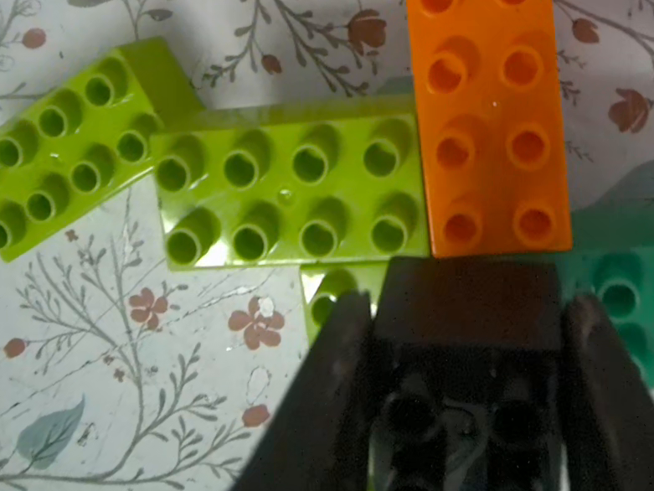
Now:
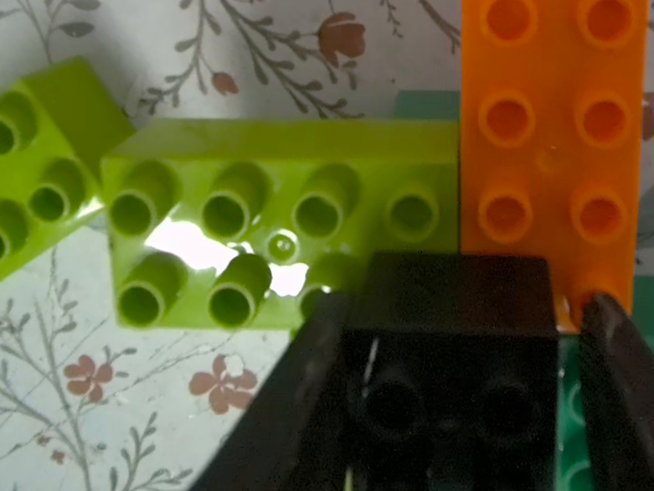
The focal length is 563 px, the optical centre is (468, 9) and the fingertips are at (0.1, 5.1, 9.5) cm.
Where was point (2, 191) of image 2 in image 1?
[97, 137]
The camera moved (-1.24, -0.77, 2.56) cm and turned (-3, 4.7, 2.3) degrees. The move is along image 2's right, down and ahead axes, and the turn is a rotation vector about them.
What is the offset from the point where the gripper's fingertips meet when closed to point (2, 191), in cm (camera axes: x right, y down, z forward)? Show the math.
In image 1: (97, 137)
Lens distortion: small
Corrected for the turn = (97, 137) rotated by (3, -4.7, -2.3) degrees = (37, 129)
Disparity in y = 129 − 191 = -62 px
Pixels from centre = 129 − 9 = 120 px
Depth = (focal length × move down − pixels from centre × move ahead) ÷ disparity = (563 × (-0.77) − 120 × 2.56) ÷ (-62) = (-433.51 − 307.2) ÷ (-62) = -740.71 ÷ (-62) = 11.9 cm
Right of the camera ≈ -9.9 cm
Down from the camera ≈ 3.6 cm
From the fingertips = (right, down, depth) − fingertips = (-9.9, 3.6, 11.9) − (0.1, 5.1, 9.5) = (-10.0, -1.5, 2.4) cm
If I closed now, would that point be between the fingertips? no
